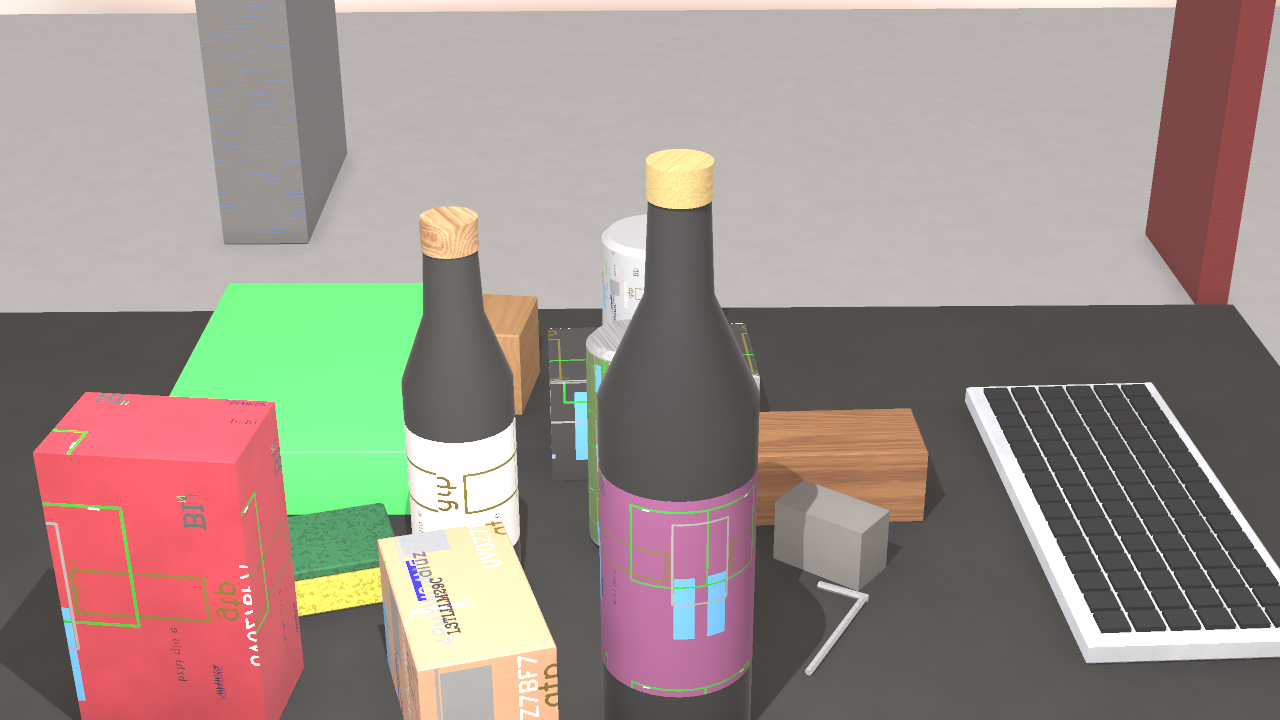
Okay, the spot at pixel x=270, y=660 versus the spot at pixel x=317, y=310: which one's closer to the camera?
spot at pixel x=270, y=660
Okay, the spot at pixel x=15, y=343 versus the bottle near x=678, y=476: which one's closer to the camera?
bottle near x=678, y=476
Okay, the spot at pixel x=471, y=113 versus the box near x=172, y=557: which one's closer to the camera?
box near x=172, y=557
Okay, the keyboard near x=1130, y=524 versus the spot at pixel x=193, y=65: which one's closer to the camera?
keyboard near x=1130, y=524
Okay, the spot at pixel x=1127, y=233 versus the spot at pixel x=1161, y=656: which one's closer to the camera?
spot at pixel x=1161, y=656
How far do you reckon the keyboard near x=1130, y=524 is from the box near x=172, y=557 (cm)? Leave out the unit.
54.9
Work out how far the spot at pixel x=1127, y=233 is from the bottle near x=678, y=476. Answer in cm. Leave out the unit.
320.4
